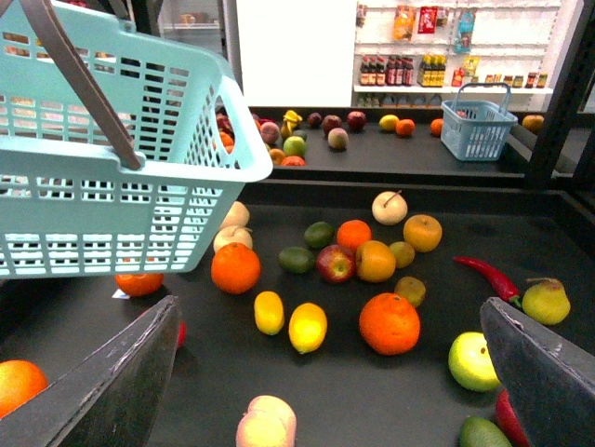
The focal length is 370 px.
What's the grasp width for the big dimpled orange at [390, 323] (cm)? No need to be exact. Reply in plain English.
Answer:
Measured across, the big dimpled orange at [390, 323] comes to 10 cm.
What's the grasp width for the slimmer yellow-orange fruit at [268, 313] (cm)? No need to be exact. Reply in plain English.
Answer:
Measured across, the slimmer yellow-orange fruit at [268, 313] comes to 5 cm.
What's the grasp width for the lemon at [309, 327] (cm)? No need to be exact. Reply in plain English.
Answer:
Measured across, the lemon at [309, 327] comes to 7 cm.
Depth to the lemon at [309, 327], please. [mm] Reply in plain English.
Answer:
The z-distance from the camera to the lemon at [309, 327] is 610 mm.
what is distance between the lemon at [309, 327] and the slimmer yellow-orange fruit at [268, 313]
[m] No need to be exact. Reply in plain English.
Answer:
Straight-line distance, the lemon at [309, 327] to the slimmer yellow-orange fruit at [268, 313]: 0.08 m.
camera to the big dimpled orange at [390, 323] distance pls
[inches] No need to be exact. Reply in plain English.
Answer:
The distance between the lens and the big dimpled orange at [390, 323] is 23 in.
